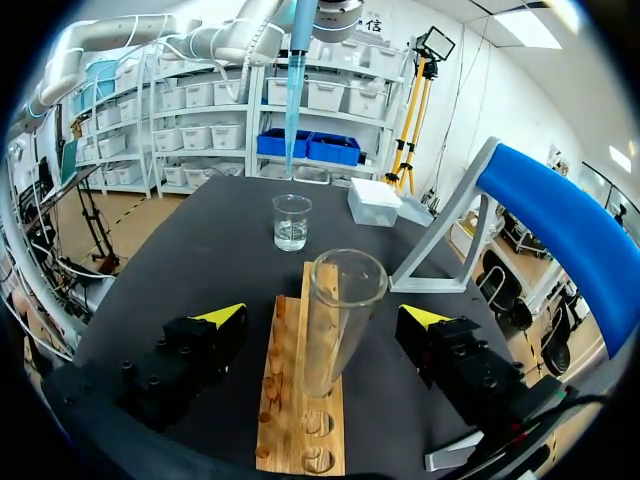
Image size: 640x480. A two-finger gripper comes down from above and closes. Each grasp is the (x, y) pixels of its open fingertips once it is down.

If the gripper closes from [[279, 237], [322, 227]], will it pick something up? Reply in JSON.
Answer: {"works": false, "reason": "slips"}

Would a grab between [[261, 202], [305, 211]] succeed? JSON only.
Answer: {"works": false, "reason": "finger_hits_object"}

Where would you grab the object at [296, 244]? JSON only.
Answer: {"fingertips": [[266, 216], [315, 220]]}

